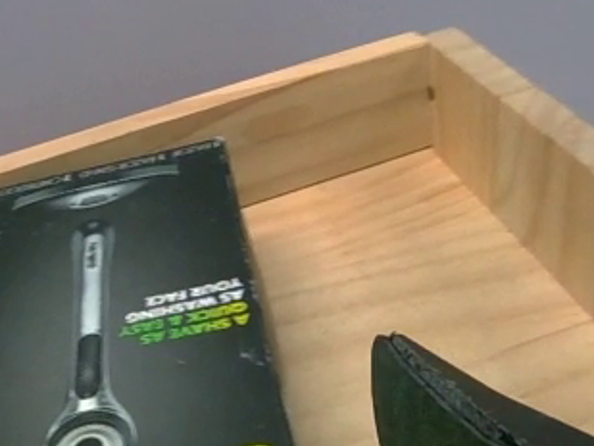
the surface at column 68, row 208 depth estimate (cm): 25.3
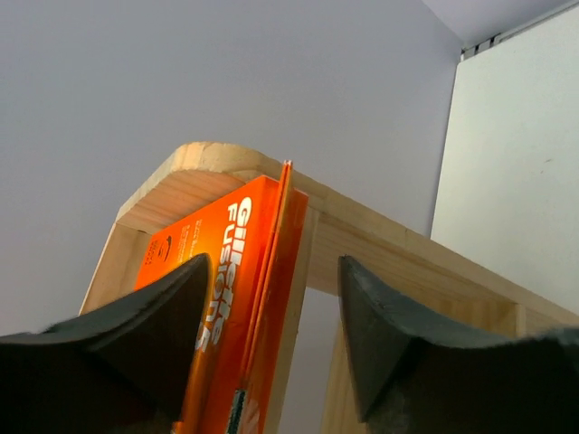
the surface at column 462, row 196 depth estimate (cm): 59.1
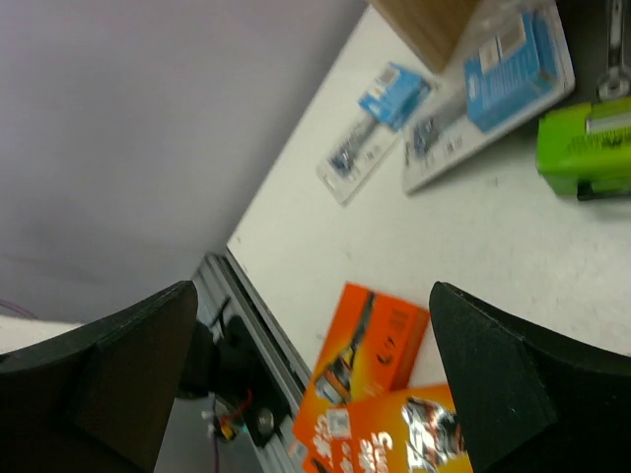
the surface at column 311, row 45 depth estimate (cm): 68.2
